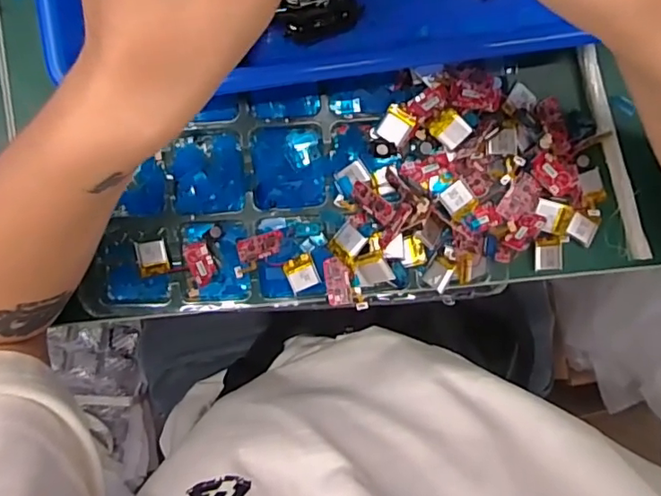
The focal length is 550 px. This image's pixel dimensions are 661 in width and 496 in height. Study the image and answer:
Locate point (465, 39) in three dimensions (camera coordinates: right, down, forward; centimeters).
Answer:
(7.9, -12.2, 32.3)

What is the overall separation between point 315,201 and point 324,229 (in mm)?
18

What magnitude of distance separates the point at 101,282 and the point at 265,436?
0.145 metres

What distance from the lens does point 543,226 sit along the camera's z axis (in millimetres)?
337

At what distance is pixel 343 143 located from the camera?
33.5cm

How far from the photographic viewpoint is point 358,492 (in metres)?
0.256

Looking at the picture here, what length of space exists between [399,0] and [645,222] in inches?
7.97

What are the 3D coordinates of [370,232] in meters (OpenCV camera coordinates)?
(0.024, -0.009, 0.336)

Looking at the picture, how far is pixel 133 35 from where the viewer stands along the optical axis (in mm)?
154

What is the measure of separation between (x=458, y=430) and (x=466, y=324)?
17.1 centimetres

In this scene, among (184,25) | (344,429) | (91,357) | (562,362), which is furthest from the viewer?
(91,357)

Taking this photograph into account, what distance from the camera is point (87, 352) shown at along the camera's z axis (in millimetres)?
892

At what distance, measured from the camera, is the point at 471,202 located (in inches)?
13.13

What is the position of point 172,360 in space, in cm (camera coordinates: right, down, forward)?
(-15.6, 11.1, 54.3)

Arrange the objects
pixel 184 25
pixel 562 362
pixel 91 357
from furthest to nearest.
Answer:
pixel 91 357, pixel 562 362, pixel 184 25

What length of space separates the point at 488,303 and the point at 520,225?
0.137m

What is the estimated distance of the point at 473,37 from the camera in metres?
0.322

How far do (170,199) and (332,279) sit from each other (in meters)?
0.111

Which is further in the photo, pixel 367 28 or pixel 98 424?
pixel 98 424

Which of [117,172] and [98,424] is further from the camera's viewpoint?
[98,424]

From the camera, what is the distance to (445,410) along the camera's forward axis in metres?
0.316

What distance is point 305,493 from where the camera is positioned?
0.258 m

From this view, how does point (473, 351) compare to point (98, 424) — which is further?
point (98, 424)
